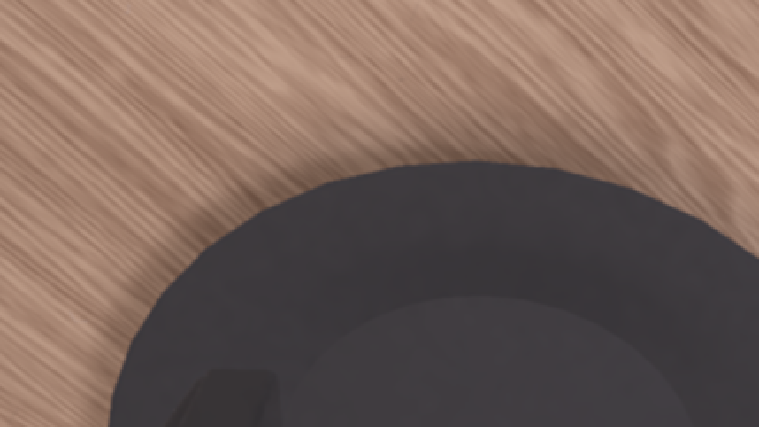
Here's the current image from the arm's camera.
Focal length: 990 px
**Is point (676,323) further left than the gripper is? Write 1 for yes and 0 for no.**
0

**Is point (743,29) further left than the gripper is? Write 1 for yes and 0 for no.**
0

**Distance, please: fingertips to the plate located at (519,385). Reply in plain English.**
The plate located at (519,385) lies roughly 22.1 centimetres from the fingertips.

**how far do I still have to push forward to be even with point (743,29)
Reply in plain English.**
Looking down the gripper's axis, the fingertips are behind point (743,29) by 18.3 centimetres.

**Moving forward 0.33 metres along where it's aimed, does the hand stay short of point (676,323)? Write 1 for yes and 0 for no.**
0

